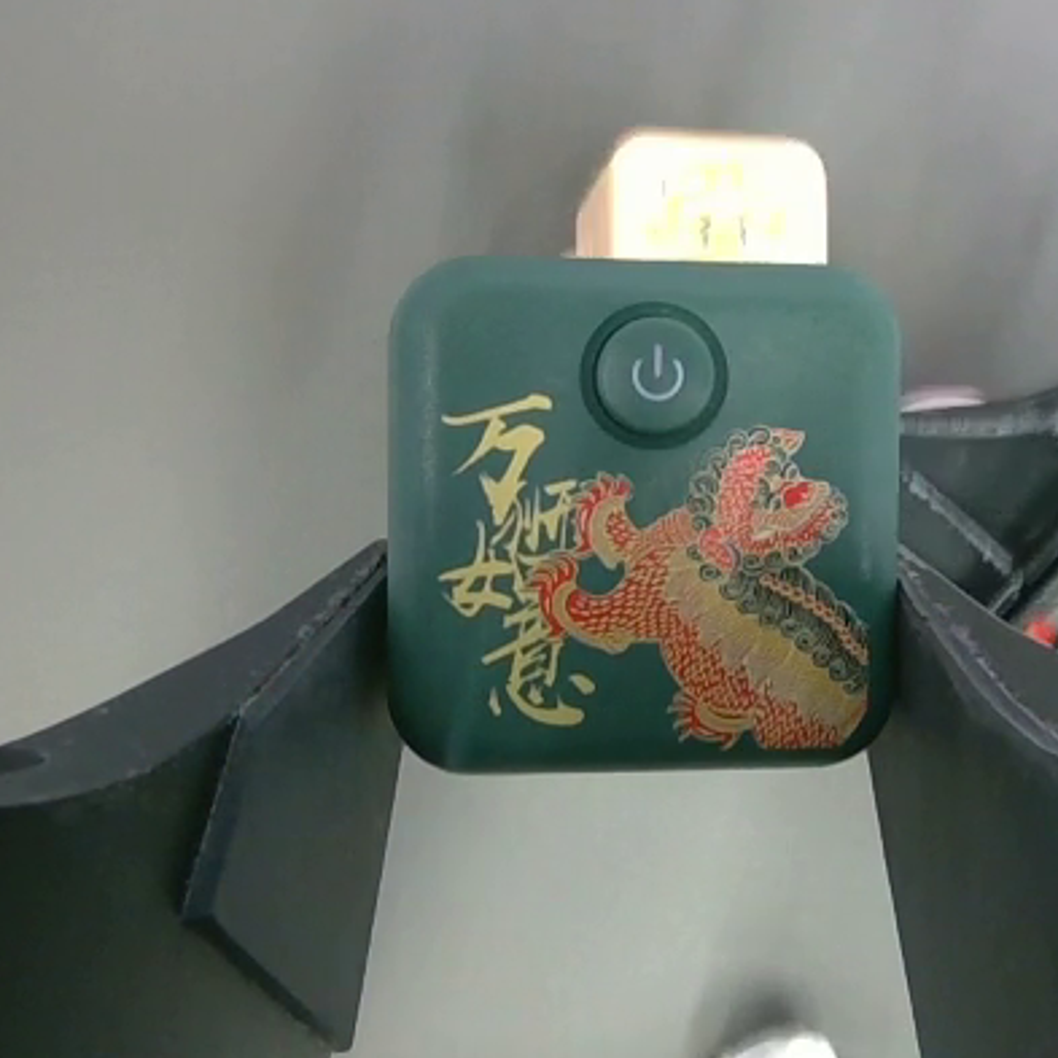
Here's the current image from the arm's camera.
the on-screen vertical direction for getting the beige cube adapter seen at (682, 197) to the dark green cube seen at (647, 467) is down
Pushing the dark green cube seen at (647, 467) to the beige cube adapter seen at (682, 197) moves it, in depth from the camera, farther
